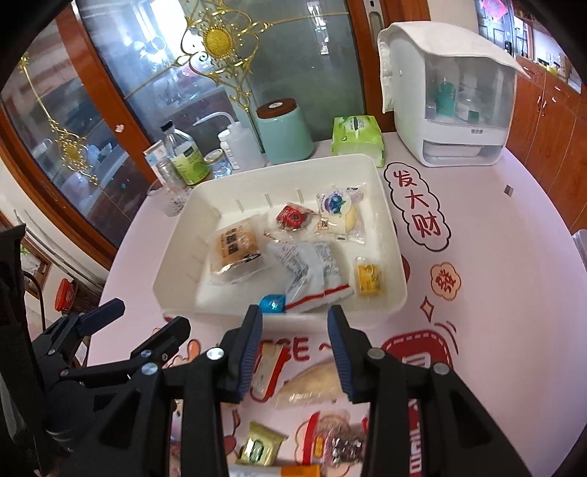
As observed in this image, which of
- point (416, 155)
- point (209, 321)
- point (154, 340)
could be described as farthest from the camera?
point (416, 155)

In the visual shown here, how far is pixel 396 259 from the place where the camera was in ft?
0.691

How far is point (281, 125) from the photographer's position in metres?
0.402

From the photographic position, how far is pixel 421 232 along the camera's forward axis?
0.310 meters

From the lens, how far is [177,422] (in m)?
0.232

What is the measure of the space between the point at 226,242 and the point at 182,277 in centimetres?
9.3

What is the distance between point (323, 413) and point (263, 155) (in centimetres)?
52.8

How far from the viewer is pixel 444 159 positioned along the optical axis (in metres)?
0.357

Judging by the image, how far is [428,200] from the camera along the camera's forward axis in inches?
13.34

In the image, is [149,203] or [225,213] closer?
[225,213]

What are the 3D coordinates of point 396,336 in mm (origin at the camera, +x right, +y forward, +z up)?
(126, 243, -103)

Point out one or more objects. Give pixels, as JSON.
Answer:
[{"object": "printed table cover", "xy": [514, 257]}]

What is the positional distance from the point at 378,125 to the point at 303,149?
225mm

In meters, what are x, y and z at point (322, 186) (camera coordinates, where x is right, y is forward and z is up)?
(0.048, 0.367, 0.112)

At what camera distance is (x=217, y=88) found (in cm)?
41.2

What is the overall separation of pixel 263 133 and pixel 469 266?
0.459 m

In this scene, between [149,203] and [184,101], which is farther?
[149,203]

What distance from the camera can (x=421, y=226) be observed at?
1.036 ft
